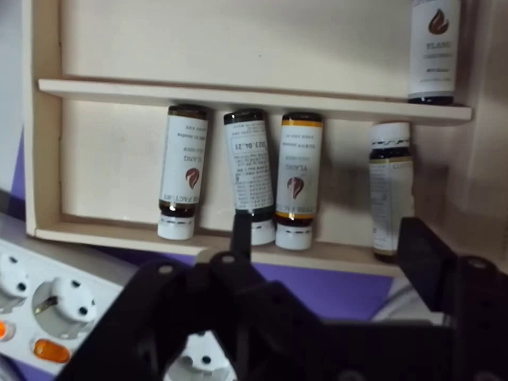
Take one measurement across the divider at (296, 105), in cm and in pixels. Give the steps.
Actual size ≈ 24.2 cm
Edge pixels: (38, 88), (472, 117)
Apparent size = √((472 − 38)² + (117 − 88)²) = 435 px
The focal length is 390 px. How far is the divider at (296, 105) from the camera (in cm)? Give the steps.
Distance = focal length × actual size / apparent size = 390 × 24.2 / 435 = 21.7 cm
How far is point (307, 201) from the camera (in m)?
0.23
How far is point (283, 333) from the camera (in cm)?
8.4
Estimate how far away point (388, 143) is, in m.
0.22
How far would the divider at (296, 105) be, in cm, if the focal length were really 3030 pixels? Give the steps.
Distance = focal length × actual size / apparent size = 3030 × 24.2 / 435 = 168.6 cm
